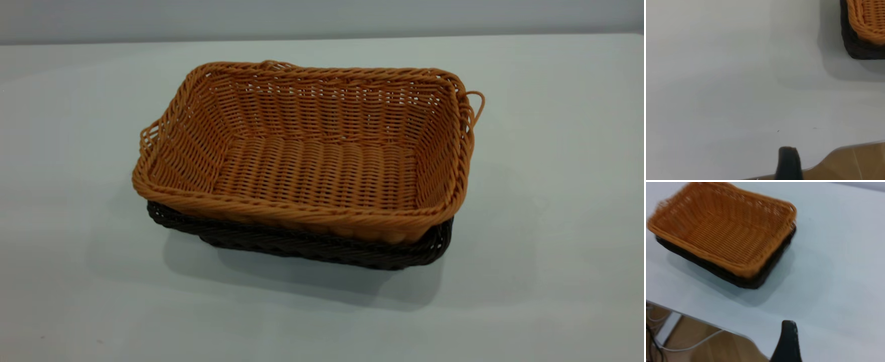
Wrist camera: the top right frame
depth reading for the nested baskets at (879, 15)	52 cm
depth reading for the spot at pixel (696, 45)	56 cm
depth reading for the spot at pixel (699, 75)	54 cm
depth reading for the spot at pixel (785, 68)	54 cm
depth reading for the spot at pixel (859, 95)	52 cm
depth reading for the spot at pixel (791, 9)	58 cm
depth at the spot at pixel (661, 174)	47 cm
